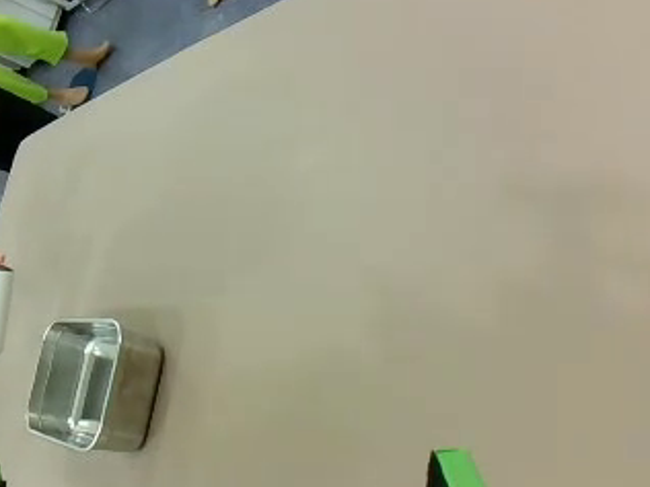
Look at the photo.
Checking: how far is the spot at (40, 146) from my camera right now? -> 115.8 centimeters
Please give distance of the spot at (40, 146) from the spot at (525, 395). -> 98.0 centimeters
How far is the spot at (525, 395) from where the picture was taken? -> 40.8 centimeters
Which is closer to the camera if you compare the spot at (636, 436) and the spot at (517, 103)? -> the spot at (636, 436)
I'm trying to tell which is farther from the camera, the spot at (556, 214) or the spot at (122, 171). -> the spot at (122, 171)
